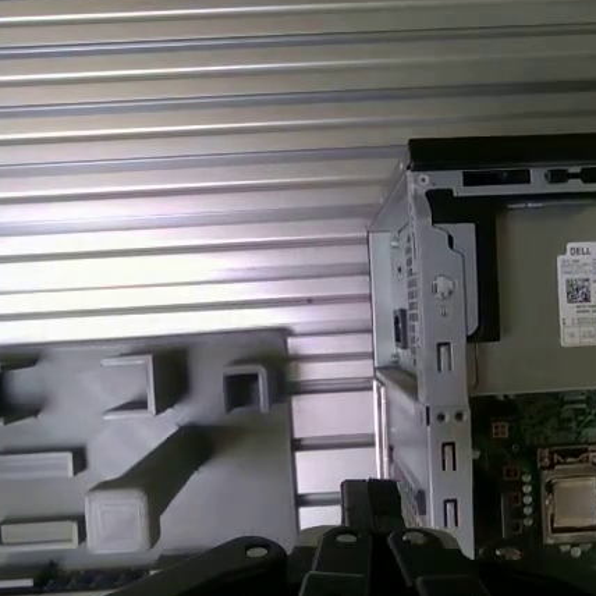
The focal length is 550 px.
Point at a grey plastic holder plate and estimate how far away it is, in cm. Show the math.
Position in the image: (61, 419)
Edges: (116, 341), (130, 566)
Span in the image = √((130 - 116)² + (566 - 341)²) = 225 px
Physical span ≈ 15.3 cm
Distance = focal length × physical span / span in the image = 550 × 15.3 / 225 = 37.4 cm
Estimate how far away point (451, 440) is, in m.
0.209
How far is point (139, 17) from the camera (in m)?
0.371
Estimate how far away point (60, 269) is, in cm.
37.5
